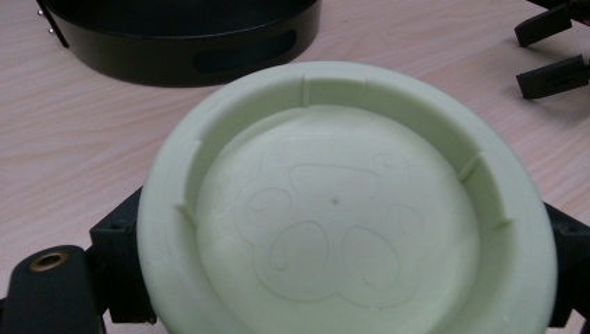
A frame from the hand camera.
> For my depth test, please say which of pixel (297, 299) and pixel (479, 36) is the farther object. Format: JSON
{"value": "pixel (479, 36)"}
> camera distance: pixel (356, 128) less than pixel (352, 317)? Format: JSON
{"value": false}
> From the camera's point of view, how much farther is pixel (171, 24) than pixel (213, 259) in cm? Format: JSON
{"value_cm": 22.9}
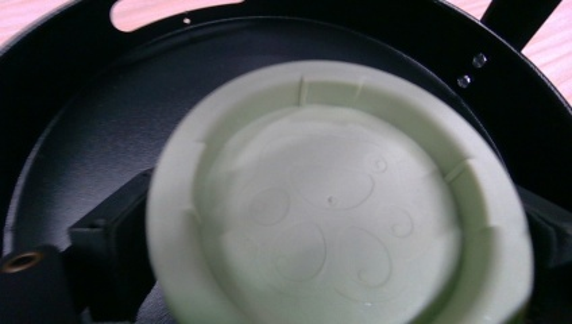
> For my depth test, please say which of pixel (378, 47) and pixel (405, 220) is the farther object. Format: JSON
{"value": "pixel (378, 47)"}
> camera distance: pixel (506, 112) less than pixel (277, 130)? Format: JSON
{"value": false}
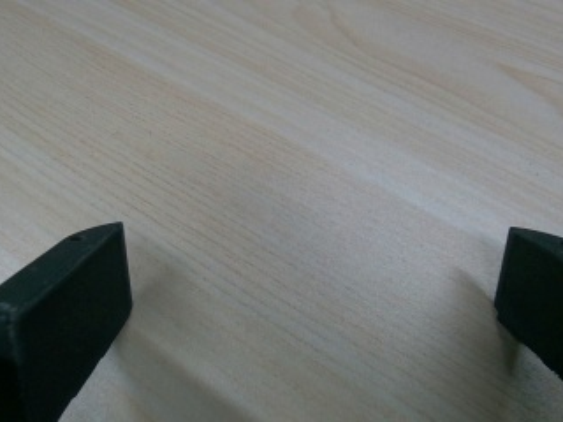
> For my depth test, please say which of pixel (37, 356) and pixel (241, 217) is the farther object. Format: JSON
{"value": "pixel (241, 217)"}
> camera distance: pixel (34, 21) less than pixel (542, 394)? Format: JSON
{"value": false}
